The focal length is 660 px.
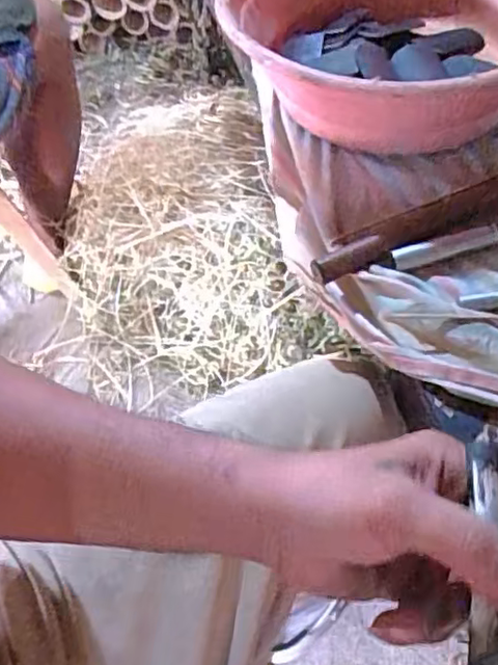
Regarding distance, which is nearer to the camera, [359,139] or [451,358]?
[451,358]

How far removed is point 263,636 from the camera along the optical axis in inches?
18.88

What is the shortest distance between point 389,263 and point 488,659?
1.072ft

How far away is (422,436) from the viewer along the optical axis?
0.292 meters

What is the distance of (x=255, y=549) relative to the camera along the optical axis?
1.014 ft

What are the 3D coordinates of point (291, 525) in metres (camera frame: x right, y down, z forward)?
(0.019, 0.083, 0.282)

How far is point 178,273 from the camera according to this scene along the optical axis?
1059 millimetres

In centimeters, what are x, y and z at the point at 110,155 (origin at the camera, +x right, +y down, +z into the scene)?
(-21.8, -28.5, 110.0)

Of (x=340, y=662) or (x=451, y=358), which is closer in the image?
(x=451, y=358)

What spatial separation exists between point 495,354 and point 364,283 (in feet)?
0.380

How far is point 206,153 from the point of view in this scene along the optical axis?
1.041 meters

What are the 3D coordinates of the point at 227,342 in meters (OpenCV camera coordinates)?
(-0.031, 0.016, 1.086)

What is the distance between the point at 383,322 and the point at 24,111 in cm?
72.7

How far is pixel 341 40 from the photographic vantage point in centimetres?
65.6

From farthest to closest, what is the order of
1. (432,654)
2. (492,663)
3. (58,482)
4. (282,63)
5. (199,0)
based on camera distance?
(199,0), (432,654), (282,63), (58,482), (492,663)

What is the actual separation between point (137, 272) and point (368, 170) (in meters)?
0.578

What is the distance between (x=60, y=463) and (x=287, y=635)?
58.8 cm

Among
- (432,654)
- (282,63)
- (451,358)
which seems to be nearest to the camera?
(451,358)

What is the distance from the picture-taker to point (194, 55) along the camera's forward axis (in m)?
1.503

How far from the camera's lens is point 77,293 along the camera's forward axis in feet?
3.782

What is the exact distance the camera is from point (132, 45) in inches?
61.62

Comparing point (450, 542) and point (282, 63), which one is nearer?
point (450, 542)

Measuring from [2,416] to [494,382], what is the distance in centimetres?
30.3
